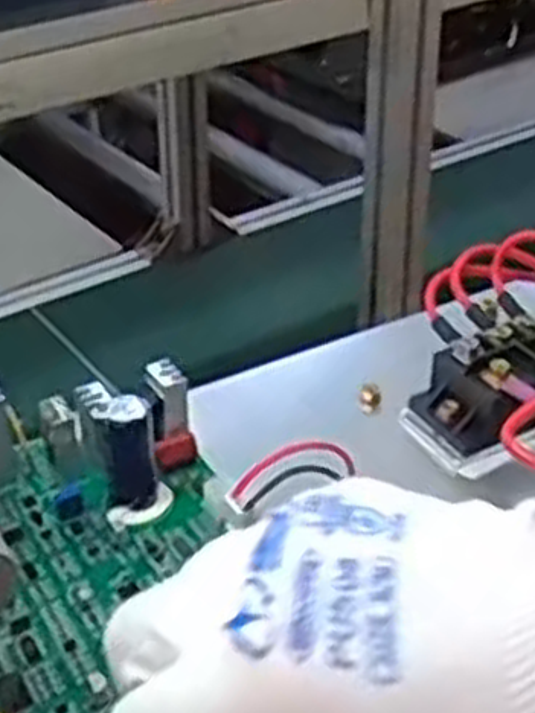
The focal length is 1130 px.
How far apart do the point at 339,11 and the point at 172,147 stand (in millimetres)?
391

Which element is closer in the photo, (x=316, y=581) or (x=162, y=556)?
(x=316, y=581)

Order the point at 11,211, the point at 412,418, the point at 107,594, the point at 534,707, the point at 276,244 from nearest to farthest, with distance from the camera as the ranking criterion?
the point at 534,707
the point at 107,594
the point at 412,418
the point at 276,244
the point at 11,211

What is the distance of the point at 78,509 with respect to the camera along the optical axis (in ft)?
1.353

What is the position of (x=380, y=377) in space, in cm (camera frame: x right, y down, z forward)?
(5.0, 0.9, 50.3)

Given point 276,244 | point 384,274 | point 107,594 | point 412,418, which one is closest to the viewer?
point 107,594

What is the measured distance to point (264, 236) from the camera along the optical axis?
1.275 metres

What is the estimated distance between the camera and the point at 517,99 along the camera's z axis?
1.761 meters

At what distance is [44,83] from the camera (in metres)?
0.737

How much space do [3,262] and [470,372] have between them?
989 mm

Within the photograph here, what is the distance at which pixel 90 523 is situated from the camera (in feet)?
1.342

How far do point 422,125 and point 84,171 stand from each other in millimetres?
777

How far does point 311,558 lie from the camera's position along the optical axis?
0.786 ft

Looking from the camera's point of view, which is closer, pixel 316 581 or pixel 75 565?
pixel 316 581

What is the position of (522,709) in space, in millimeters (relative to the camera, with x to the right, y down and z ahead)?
(47, 64, 216)

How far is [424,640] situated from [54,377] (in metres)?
0.888

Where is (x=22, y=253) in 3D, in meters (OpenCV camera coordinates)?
(-0.297, -0.124, 1.360)

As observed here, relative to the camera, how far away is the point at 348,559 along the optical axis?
0.238m

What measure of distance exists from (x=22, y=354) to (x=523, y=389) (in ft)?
2.427

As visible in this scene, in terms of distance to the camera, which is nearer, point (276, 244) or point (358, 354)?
point (358, 354)

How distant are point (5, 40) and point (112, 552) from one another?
1.419ft

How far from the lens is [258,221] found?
1309 millimetres

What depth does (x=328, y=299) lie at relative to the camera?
3.727 ft
